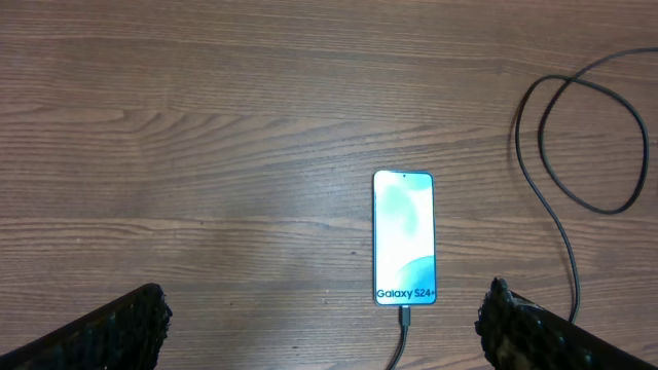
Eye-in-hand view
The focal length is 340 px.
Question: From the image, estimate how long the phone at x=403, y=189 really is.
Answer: 158 millimeters

